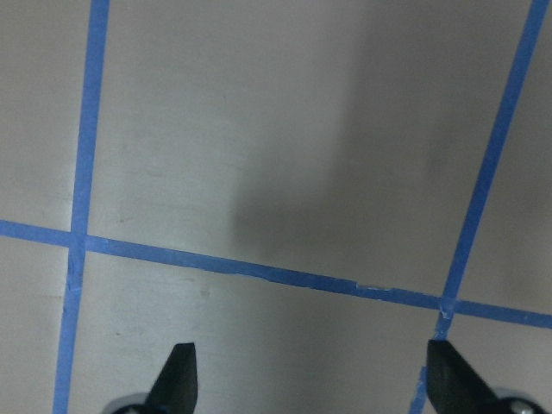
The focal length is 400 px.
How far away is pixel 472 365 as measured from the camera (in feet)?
0.90

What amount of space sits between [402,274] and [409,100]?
109 millimetres

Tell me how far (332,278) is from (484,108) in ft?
0.45

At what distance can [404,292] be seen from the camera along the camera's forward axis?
0.856 ft

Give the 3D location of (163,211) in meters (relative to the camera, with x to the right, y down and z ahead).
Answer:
(-0.070, 0.002, 0.244)

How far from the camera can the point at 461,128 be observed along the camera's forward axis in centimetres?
24.0

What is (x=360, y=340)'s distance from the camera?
268 millimetres

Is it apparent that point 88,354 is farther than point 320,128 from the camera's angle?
Yes

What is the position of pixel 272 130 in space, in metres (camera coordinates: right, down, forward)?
(-0.004, -0.046, 0.236)

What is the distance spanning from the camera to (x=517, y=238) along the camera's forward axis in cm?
25.6

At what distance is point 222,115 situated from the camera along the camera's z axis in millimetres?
233

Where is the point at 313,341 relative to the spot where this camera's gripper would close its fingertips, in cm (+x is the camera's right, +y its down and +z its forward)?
(1.1, 3.1, 10.6)

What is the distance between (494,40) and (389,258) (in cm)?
14.2

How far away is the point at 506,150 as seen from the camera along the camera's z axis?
0.24 meters

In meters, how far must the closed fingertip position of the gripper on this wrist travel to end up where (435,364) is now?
0.05

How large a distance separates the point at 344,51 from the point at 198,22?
0.273 feet

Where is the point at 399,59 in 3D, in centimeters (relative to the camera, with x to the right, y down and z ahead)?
(7.0, -8.6, 23.0)

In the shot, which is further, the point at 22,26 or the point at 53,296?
the point at 53,296

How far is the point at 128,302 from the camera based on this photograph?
0.26m

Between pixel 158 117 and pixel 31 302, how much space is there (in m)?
0.14

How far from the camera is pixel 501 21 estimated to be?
0.23 m

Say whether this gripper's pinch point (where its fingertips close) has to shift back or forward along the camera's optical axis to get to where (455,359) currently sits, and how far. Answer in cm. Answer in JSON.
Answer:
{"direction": "back", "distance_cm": 3.1}

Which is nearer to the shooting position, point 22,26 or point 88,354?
point 22,26

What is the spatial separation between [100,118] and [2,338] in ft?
0.52

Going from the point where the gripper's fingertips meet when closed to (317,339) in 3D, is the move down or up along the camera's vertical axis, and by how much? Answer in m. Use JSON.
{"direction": "down", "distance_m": 0.030}
